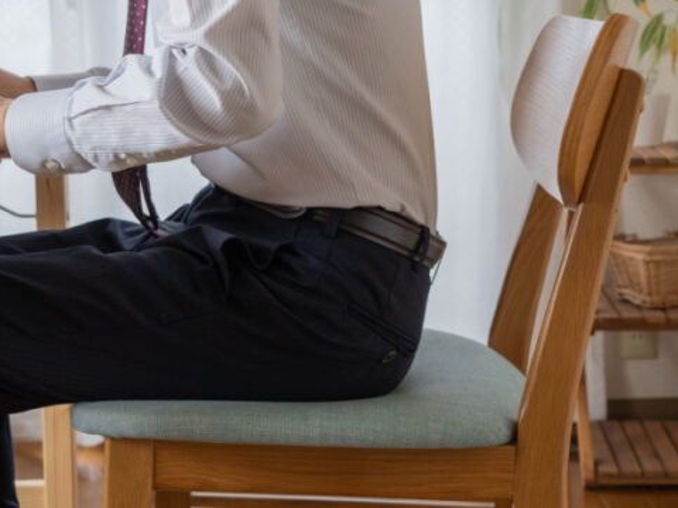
the green seat cushion size along longest axis: 0.43 m
the chair backrest longest dimension: 0.45 m
the shirt cuff at (41, 134) ↔ the green seat cushion at (400, 416) distance: 0.44 m
the shirt cuff at (41, 134) real width: 0.06 m
